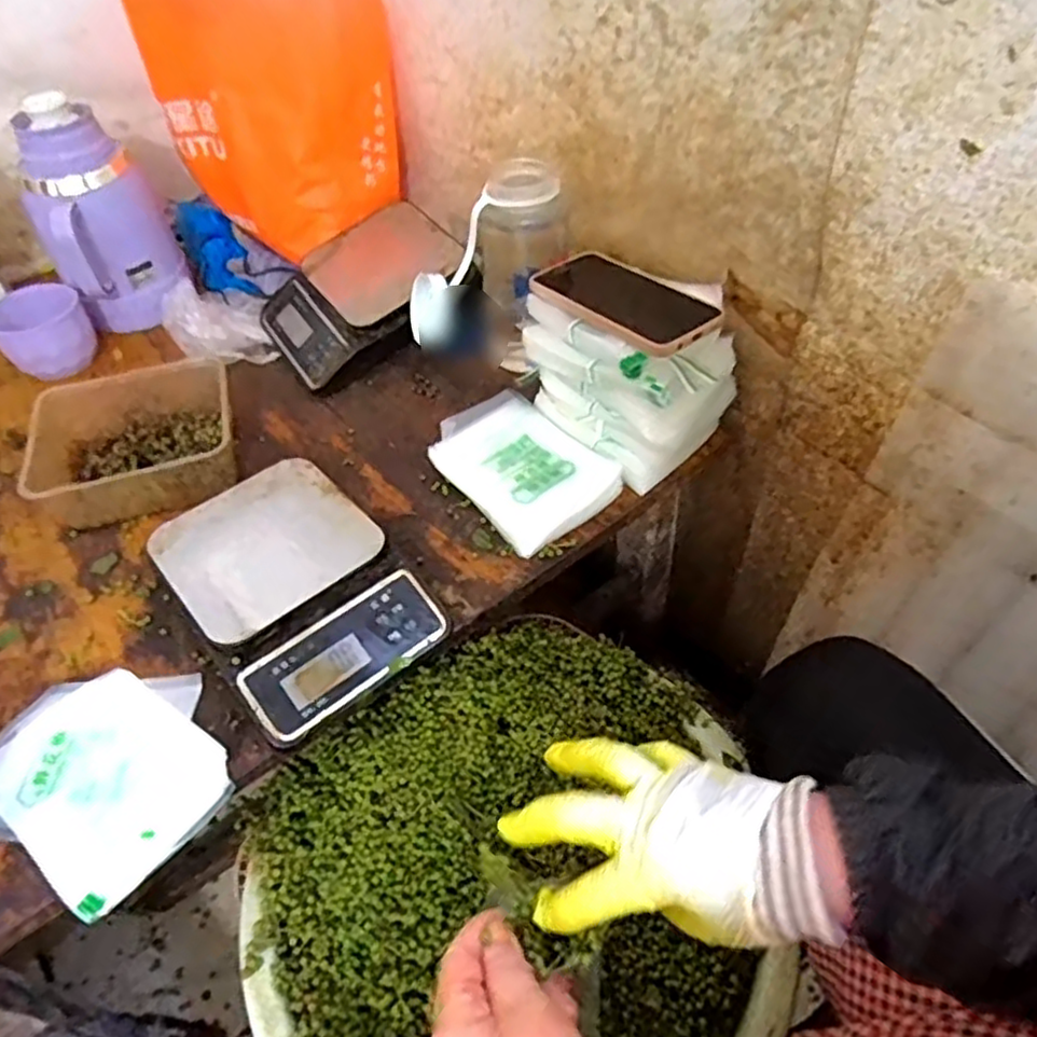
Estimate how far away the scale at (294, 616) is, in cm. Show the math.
Opposite edges: (225, 490), (367, 693)
True size ≈ 19.0 cm
Size in pixels = √((367 − 225)² + (693 − 490)²) = 248 px
Focal length ≈ 740 px
Depth = focal length × true size / size in pixels = 740 × 19.0 / 248 = 56.7 cm
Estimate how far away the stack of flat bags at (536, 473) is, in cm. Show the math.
Opposite edges: (470, 408), (581, 525)
True size ≈ 14.4 cm
Size in pixels = √((581 − 470)² + (525 − 408)²) = 161 px
Depth = focal length × true size / size in pixels = 740 × 14.4 / 161 = 66.2 cm
